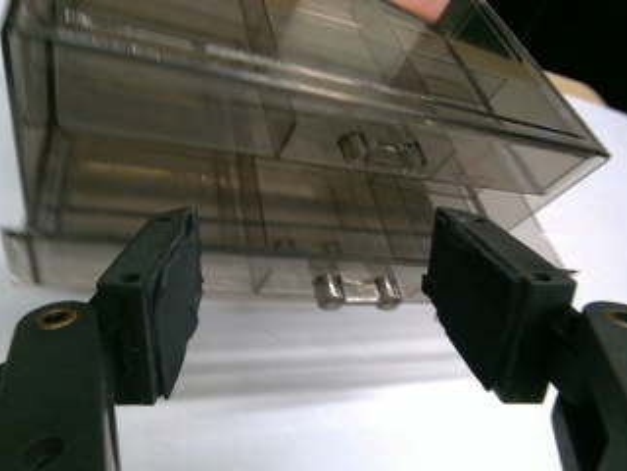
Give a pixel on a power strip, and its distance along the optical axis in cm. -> I don't see any power strip in this image.
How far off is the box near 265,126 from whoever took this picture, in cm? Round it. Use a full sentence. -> The box near 265,126 appears at a camera distance of 14 centimeters.
